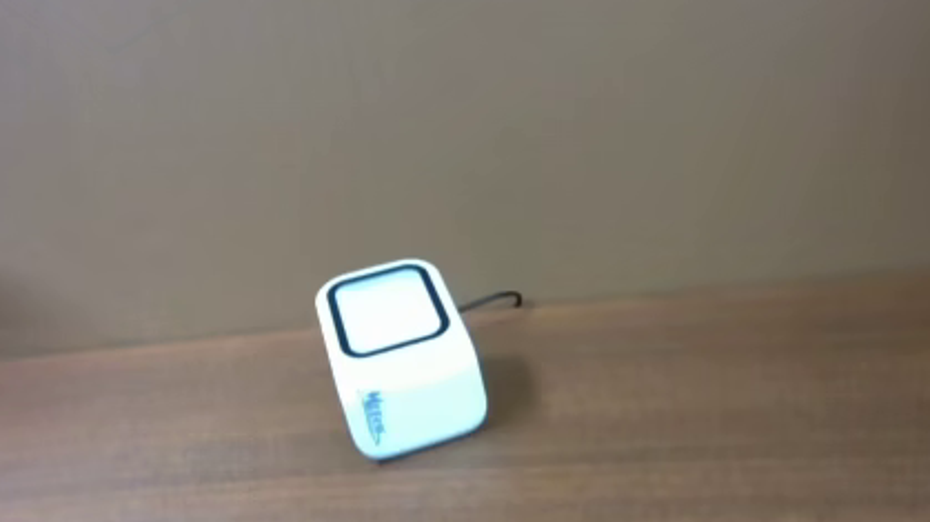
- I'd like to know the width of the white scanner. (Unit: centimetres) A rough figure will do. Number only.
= 9
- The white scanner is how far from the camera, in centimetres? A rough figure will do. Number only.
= 46
